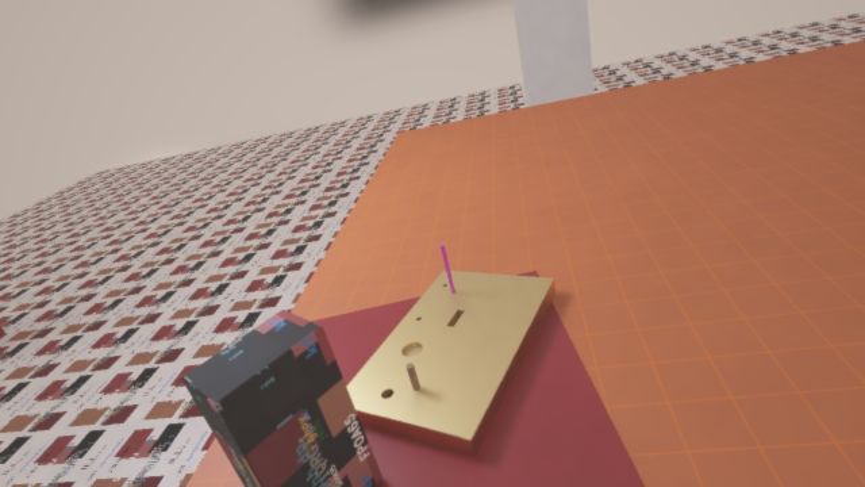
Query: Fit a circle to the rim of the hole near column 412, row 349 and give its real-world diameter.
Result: 1.8cm.
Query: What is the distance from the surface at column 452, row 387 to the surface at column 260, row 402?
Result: 15.6cm.
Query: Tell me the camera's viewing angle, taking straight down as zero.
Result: 64 degrees.
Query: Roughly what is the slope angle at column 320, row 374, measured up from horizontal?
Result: 90 degrees.
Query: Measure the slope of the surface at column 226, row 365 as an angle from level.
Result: 0 degrees.
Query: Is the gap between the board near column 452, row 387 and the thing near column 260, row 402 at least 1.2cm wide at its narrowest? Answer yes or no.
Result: Yes.
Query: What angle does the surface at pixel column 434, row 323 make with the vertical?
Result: 90 degrees.
